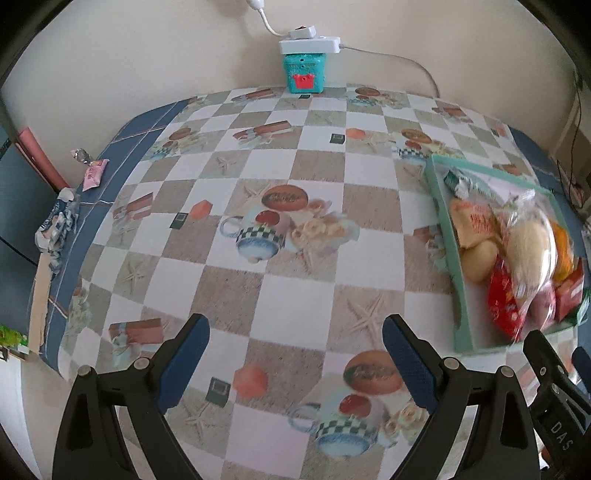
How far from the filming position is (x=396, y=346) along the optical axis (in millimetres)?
92

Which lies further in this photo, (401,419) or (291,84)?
(291,84)

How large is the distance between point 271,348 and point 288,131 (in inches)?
11.92

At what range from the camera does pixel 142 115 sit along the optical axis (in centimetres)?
49.0

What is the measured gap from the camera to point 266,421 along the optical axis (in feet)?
0.495

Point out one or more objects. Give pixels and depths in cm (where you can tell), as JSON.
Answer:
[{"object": "bun bag", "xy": [532, 244]}, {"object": "teal box", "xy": [303, 72], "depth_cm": 33.5}, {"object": "tray", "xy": [443, 222], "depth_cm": 20.1}]

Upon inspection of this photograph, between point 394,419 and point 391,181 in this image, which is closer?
point 394,419

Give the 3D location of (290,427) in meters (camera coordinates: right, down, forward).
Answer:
(-0.003, 0.143, 0.147)

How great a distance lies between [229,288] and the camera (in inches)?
8.29

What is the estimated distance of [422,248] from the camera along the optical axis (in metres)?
0.207

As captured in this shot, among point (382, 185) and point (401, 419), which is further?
point (382, 185)

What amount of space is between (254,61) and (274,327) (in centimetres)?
54.2

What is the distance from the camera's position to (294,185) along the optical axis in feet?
0.858

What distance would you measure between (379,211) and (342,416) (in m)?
0.205

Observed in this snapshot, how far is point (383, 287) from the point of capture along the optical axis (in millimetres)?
195

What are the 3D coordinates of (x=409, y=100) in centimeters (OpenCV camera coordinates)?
(23.8, -31.8, 34.8)

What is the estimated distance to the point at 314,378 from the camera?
166 millimetres

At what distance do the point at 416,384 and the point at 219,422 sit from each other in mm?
170
